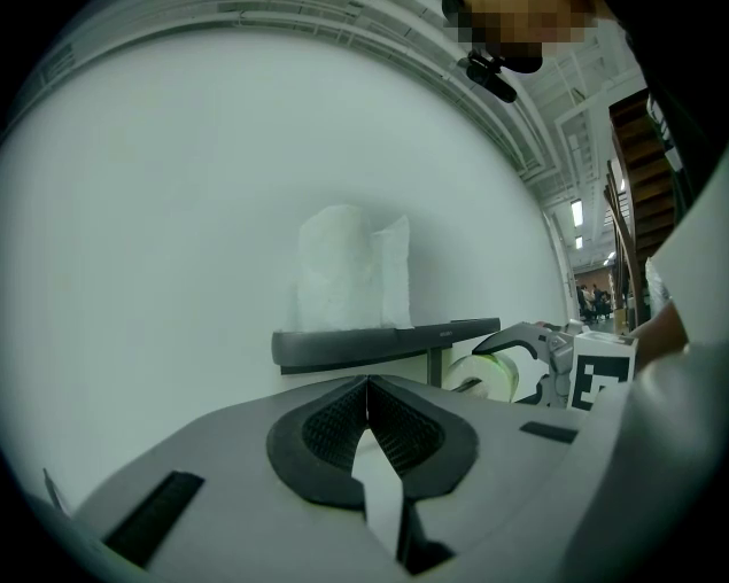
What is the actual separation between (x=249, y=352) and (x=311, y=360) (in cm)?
10.8

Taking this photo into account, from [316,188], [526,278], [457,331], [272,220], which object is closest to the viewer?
[457,331]

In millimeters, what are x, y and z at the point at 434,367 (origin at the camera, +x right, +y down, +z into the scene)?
(70, 76, 158)

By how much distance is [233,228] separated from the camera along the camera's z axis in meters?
0.170

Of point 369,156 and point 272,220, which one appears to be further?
point 369,156

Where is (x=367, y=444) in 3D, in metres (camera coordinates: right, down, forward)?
(0.004, 0.208, 0.190)

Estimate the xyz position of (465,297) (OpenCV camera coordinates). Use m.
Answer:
(0.210, 0.013, 0.331)

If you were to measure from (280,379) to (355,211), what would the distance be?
7.32 inches

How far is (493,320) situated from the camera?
0.203m

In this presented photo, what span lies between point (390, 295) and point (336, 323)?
0.152 feet

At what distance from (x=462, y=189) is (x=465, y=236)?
7.25 inches

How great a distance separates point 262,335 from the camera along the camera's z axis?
167mm

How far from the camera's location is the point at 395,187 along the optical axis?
30.0 cm

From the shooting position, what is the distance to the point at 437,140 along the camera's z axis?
45.9 centimetres

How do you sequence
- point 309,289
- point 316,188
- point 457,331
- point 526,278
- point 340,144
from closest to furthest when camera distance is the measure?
point 309,289
point 457,331
point 316,188
point 340,144
point 526,278

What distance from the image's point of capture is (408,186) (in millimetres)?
317

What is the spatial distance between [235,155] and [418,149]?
428 millimetres

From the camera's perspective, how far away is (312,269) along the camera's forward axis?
0.131 metres

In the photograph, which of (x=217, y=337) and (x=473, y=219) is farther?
(x=473, y=219)

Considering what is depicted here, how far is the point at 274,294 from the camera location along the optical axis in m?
0.181

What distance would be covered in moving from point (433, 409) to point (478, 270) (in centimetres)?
41.6

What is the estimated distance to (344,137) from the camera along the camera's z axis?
0.273 meters

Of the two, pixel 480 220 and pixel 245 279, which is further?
pixel 480 220
